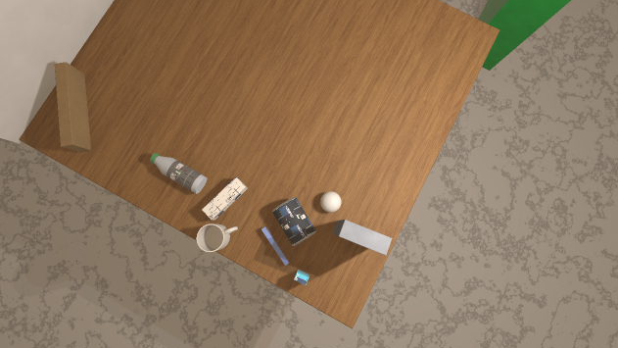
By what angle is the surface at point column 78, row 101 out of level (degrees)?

90°

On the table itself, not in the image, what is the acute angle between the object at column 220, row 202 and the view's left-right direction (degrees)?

45°

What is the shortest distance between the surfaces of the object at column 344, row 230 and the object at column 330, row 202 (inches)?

1 inch

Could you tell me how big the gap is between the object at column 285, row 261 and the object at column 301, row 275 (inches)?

1 inch

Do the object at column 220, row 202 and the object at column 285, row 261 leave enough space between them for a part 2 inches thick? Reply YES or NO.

YES

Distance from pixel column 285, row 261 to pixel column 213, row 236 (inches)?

8 inches

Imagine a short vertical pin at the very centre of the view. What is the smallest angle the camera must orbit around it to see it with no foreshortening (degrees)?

83°

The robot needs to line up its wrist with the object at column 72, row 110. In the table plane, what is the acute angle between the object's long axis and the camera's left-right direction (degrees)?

80°

